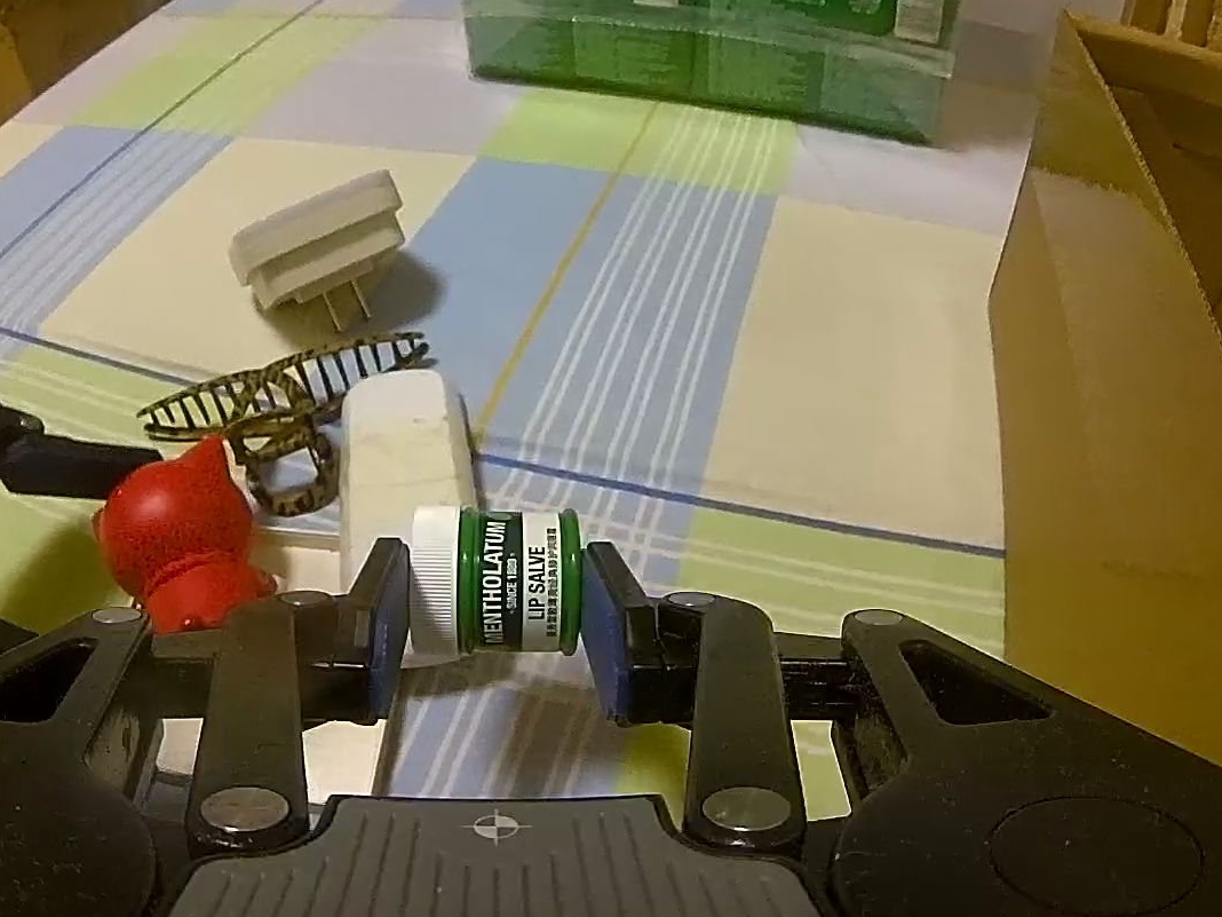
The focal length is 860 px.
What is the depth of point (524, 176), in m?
0.401
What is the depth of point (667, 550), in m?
0.249
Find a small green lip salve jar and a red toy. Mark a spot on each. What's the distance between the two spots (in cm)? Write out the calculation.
Small green lip salve jar: pixel (493, 575), depth ≈ 13.2 cm
Red toy: pixel (175, 528), depth ≈ 22.0 cm
Gap in the image plane ≈ 8.8 cm
Depth gap = 22.0 − 13.2 = 8.8 cm
Total distance = √(gap in the image plane² + depth gap²) = √(8.8² + 8.8²) = 12.4 cm
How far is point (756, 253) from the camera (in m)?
0.344
